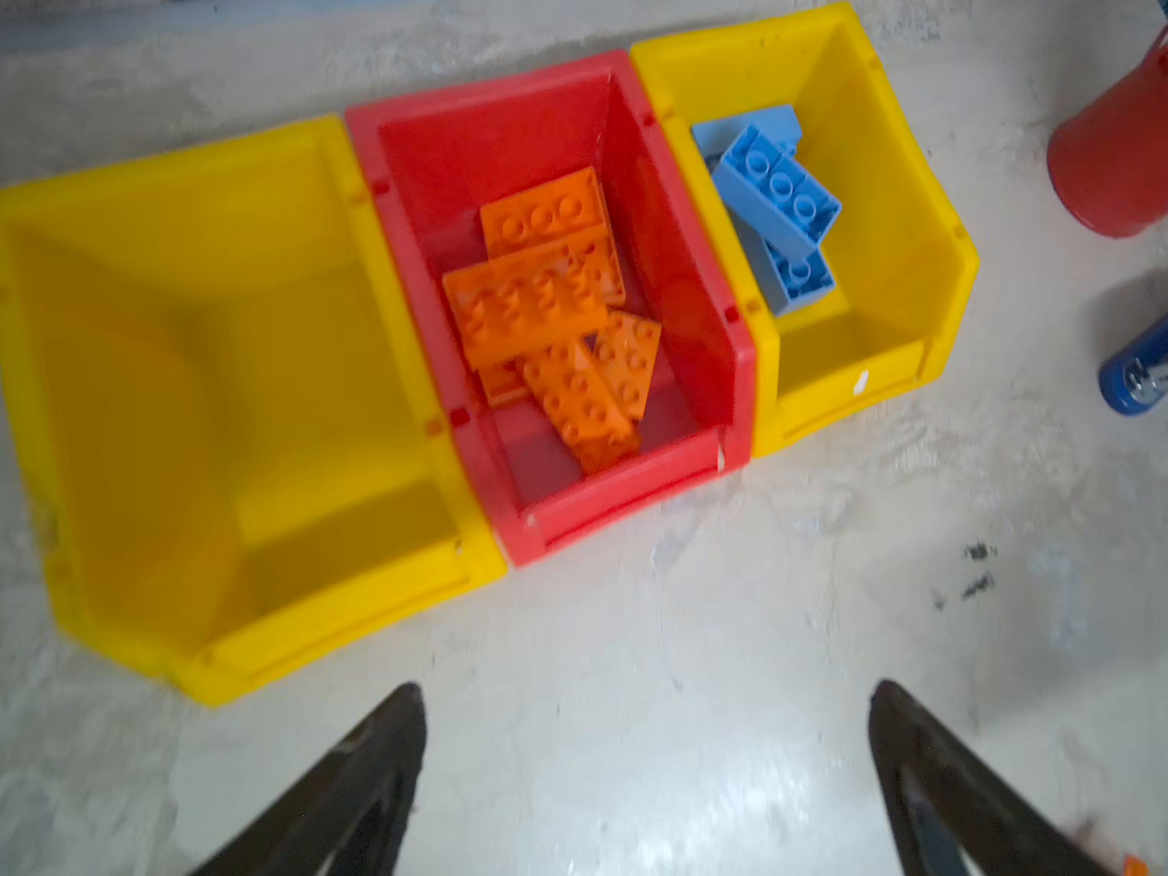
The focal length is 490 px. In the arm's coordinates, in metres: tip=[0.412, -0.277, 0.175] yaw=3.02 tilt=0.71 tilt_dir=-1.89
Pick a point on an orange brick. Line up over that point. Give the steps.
Orange brick: pixel (626, 339)
Where the gripper would land: (589, 608)
Offset right in the picture ≈ 0.014 m
Offset up in the picture ≈ 0.124 m
Picture right, in the arm's axes = (cos(yaw), sin(yaw)) = (cos(3.02), sin(3.02)) = (-0.993, 0.121)
Picture up, in the arm's axes = (-sin(yaw), cos(yaw)) = (-0.121, -0.993)
Move = offset right × picture right + offset up × picture up = 0.014 × (-0.993, 0.121) + 0.124 × (-0.121, -0.993) = (-0.029, -0.121) m
Target = tip + move = (0.412, -0.277) + (-0.029, -0.121) = (0.383, -0.398) m
Distance to move = √((-0.029)² + (-0.121)²) = 0.124 m
Lined up already (within 0.02 m)? 0.124 ≥ 0.02, so no
